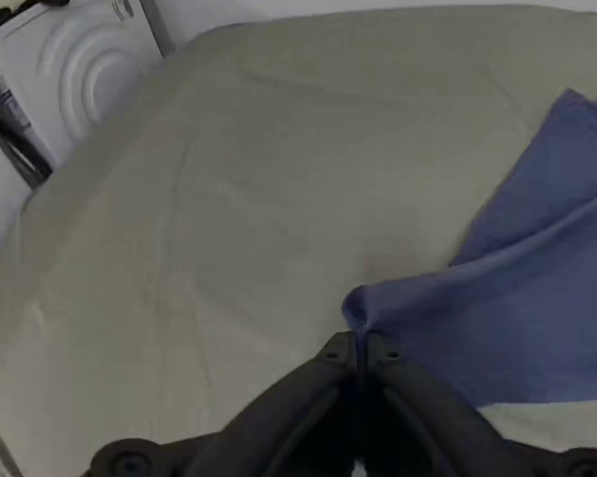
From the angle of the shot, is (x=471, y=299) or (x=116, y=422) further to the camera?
(x=116, y=422)

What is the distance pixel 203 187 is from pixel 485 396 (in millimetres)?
334

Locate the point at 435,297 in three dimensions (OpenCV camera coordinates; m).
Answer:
(0.083, 0.038, 0.190)

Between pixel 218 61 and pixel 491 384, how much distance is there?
0.748 meters

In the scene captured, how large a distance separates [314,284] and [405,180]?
128mm

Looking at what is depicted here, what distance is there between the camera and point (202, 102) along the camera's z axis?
0.517 meters

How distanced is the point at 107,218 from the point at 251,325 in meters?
0.275

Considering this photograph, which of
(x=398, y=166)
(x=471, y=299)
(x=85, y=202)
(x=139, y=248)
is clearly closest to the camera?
(x=471, y=299)

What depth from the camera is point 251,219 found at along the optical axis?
1.021 feet

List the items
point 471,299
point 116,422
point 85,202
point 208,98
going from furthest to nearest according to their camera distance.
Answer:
point 208,98 > point 85,202 > point 116,422 > point 471,299

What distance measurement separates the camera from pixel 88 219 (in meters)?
0.407

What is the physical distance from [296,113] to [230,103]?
0.137 meters

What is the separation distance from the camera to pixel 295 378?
86 millimetres

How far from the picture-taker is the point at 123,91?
2.763ft

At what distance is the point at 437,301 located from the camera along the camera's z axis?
19.1 cm

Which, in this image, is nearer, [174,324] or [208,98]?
[174,324]

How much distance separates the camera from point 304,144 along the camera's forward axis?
14.15 inches

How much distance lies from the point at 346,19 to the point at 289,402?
85.8 cm

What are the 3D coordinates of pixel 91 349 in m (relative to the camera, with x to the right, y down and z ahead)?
(-0.203, 0.110, 0.274)

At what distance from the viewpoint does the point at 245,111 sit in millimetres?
450

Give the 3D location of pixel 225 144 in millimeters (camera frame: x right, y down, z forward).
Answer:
(-97, -118, 407)

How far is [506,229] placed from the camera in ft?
0.715
